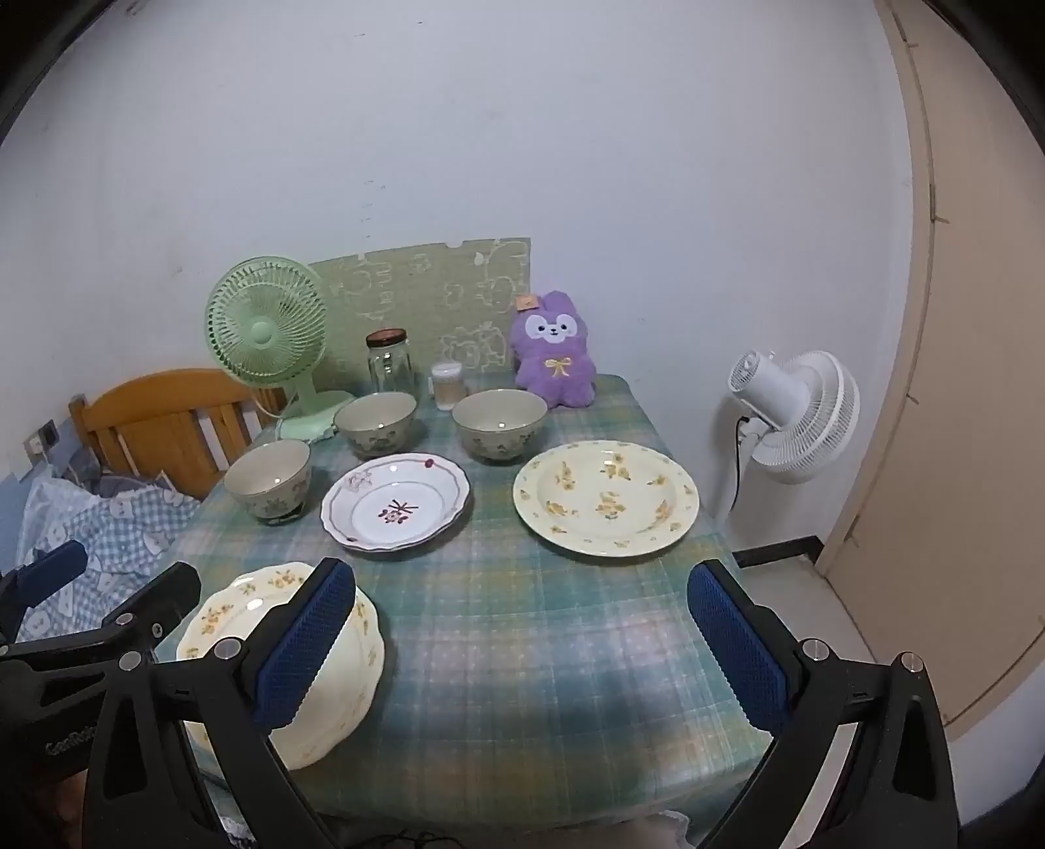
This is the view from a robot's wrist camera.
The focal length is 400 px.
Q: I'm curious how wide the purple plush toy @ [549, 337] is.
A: My estimate is 12.2 cm.
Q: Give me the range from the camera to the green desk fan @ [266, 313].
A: Depth: 47.0 cm.
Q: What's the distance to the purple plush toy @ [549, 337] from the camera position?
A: Depth: 65.4 cm.
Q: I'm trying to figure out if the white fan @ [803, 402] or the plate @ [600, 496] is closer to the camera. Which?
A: The plate is closer to the camera.
